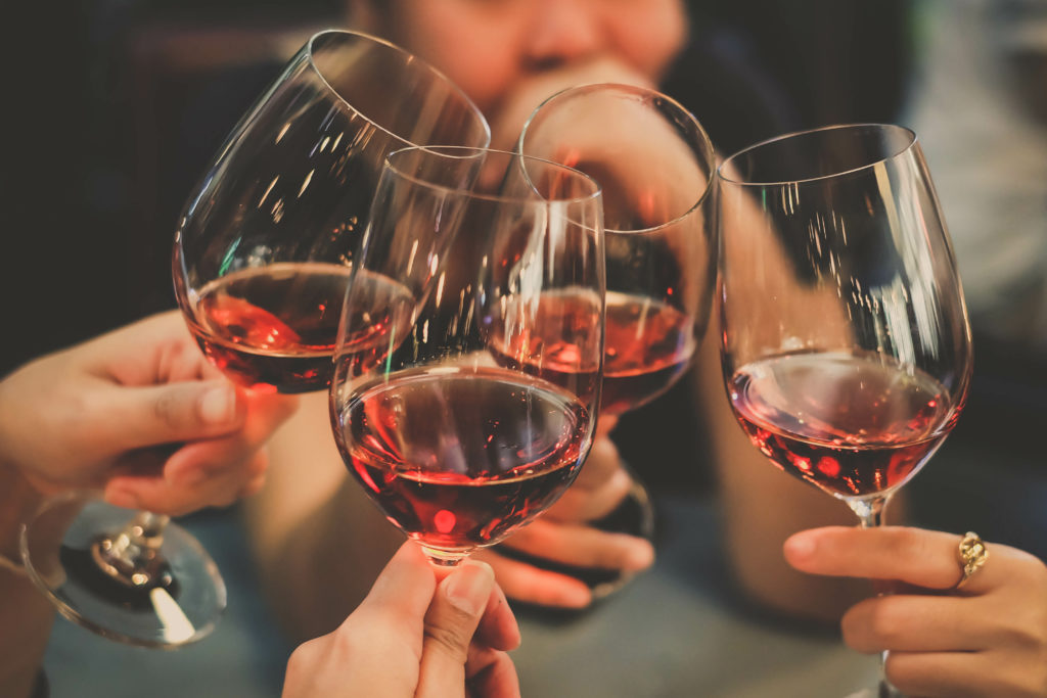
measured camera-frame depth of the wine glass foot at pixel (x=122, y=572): 0.531 m
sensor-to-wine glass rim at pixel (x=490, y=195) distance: 0.400 m
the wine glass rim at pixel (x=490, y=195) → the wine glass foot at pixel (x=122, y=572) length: 0.237 m
